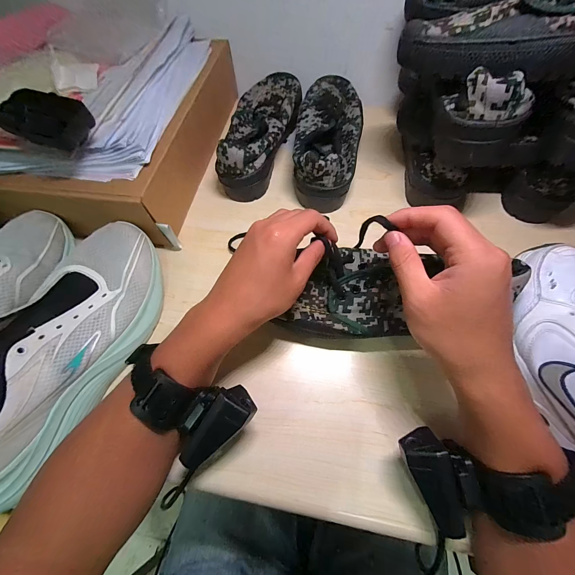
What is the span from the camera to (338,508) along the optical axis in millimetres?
237

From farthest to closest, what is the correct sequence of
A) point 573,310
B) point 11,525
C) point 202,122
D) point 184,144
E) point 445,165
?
1. point 202,122
2. point 184,144
3. point 445,165
4. point 573,310
5. point 11,525

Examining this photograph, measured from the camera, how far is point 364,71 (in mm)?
459

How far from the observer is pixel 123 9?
0.40 meters

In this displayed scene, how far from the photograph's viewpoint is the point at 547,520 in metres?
0.17

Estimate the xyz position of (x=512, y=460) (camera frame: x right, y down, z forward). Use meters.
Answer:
(0.142, 0.110, 0.173)

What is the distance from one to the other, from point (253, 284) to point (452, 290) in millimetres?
140

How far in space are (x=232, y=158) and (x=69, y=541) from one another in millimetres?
379

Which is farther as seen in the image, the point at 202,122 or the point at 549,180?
the point at 202,122

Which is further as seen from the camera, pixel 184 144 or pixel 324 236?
pixel 184 144

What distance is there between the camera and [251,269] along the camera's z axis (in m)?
0.22

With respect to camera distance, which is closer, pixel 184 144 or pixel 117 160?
pixel 117 160

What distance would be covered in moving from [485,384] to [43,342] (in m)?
0.34

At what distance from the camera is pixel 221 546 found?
37.5cm

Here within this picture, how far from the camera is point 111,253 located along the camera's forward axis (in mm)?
301

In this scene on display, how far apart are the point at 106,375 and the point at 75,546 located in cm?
13.1

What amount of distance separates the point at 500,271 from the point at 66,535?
334 mm

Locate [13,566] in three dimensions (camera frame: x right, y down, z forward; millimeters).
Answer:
(-178, 181, 177)

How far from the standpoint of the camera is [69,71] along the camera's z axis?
342mm

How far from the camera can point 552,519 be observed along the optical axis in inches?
6.50

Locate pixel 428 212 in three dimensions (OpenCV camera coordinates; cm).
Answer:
(9.8, -5.2, 18.9)

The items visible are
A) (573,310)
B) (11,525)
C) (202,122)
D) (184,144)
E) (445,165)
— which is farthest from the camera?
(202,122)

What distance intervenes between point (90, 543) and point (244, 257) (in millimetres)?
232
